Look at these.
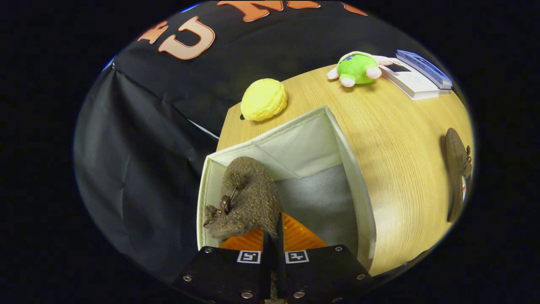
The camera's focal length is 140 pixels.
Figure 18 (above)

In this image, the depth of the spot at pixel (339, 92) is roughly 33.9 cm.
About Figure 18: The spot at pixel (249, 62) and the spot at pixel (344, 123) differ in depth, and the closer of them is the spot at pixel (344, 123).
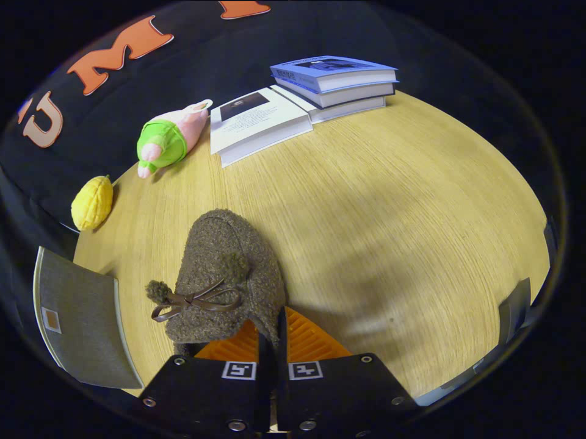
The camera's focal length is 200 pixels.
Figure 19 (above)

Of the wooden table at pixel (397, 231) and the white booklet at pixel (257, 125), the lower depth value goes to the wooden table.
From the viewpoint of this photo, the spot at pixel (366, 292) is 15.1 cm away.
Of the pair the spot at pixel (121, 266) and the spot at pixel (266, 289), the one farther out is the spot at pixel (121, 266).
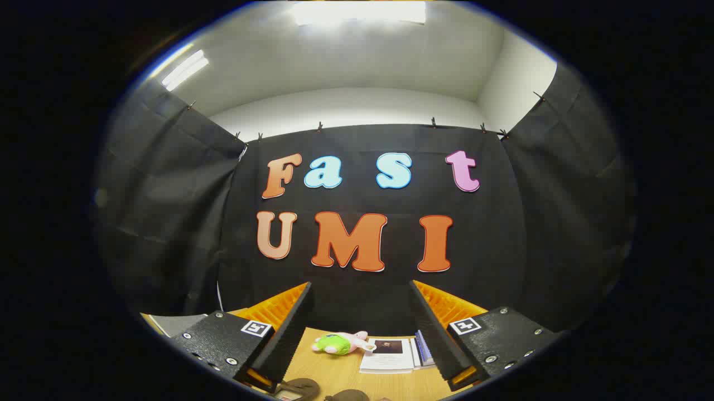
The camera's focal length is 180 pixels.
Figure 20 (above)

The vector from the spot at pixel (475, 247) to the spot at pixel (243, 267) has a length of 130.6 cm.
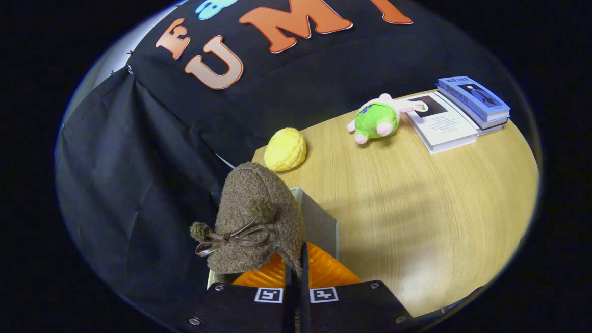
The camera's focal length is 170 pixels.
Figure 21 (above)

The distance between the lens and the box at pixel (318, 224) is 26.7 cm.
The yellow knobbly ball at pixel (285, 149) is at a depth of 52.9 cm.
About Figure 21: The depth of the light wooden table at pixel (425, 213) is 24.3 cm.
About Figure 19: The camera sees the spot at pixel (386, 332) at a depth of 12.5 cm.
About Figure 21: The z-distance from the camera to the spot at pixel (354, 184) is 40.2 cm.
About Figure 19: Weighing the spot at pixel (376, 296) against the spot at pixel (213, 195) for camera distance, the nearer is the spot at pixel (376, 296).
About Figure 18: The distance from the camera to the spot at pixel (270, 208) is 12.3 cm.
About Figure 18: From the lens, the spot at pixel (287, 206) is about 27.1 cm away.
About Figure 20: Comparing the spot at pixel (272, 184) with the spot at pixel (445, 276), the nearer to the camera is the spot at pixel (445, 276).
